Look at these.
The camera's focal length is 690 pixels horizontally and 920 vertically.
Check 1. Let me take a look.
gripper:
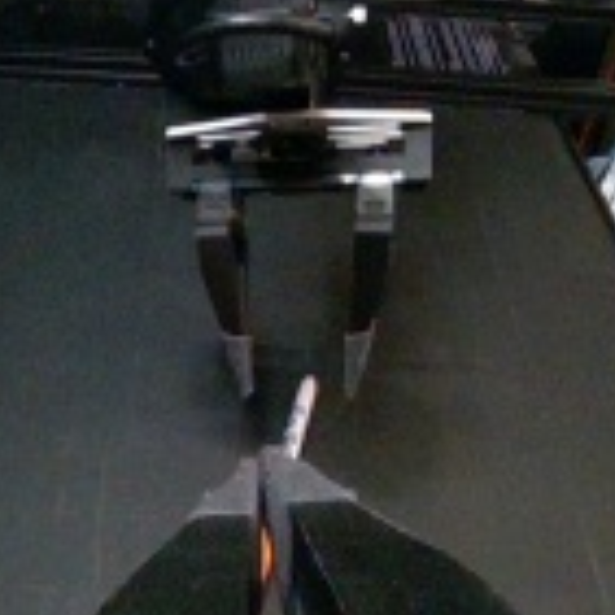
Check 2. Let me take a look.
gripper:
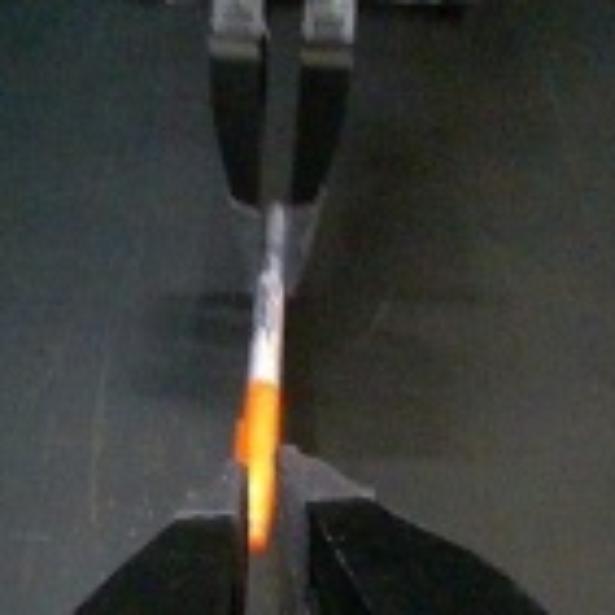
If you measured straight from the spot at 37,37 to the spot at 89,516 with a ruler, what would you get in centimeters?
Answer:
24.2 centimeters
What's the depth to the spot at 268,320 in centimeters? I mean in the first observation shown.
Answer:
50.1 centimeters
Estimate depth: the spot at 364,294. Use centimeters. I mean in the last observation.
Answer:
36.3 centimeters
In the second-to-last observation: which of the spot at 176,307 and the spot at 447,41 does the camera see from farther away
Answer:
the spot at 447,41
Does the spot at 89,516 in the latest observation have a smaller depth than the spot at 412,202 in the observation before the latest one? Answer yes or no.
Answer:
yes
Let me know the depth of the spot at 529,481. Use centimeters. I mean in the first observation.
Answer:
44.2 centimeters
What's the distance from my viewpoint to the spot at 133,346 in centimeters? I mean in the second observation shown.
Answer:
32.7 centimeters
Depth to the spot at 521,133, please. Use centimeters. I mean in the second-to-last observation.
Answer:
70.3 centimeters
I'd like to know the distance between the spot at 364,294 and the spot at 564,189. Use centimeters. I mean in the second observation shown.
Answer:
13.9 centimeters
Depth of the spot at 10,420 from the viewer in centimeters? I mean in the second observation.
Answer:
30.0 centimeters
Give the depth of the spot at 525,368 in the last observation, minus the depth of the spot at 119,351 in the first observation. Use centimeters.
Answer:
-10.8 centimeters
